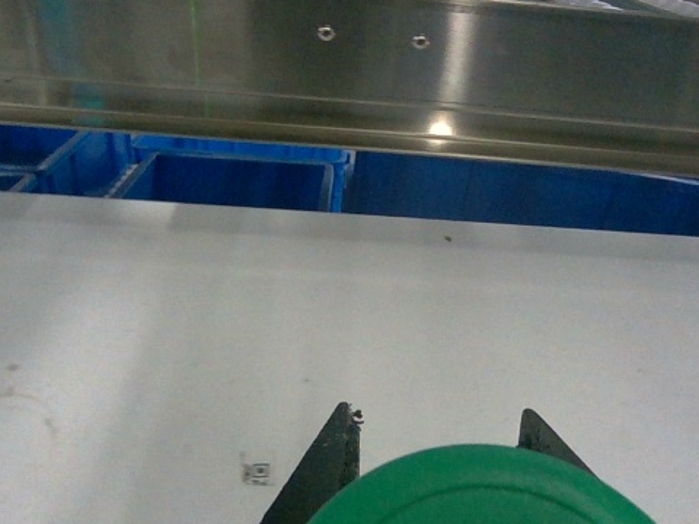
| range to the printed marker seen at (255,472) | 29.8 cm |
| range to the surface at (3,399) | 32.6 cm |
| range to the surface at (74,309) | 38.2 cm |
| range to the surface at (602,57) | 35.9 cm |
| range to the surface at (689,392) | 35.6 cm |
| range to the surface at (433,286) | 41.7 cm |
